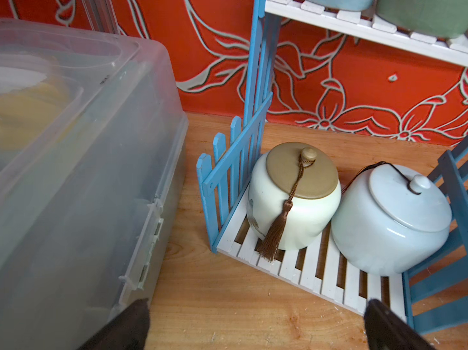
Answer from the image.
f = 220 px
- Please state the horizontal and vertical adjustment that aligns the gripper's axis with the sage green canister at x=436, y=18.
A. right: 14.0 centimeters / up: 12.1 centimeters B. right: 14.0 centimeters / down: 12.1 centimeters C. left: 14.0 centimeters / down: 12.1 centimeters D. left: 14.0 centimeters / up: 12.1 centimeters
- A
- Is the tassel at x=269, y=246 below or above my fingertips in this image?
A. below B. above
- B
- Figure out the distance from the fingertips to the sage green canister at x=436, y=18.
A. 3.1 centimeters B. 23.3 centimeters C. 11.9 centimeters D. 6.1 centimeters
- B
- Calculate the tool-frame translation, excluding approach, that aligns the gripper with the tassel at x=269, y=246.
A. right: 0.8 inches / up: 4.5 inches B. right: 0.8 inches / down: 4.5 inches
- B
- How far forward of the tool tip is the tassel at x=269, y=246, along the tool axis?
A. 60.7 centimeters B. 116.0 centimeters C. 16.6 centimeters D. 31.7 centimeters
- C
